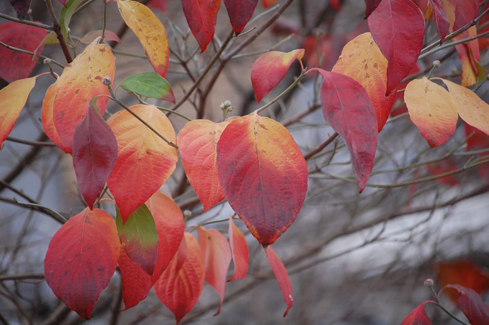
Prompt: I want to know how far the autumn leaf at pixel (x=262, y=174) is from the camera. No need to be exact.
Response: 36 cm.

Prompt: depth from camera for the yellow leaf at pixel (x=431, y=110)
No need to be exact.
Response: 39 cm.

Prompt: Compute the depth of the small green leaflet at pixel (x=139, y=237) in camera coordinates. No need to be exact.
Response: 38 cm.

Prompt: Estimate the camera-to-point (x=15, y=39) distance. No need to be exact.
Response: 51 cm.

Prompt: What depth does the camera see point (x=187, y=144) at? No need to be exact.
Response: 39 cm.

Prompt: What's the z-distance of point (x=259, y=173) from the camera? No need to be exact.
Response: 36 cm.

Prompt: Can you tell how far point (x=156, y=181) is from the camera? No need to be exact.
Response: 37 cm.

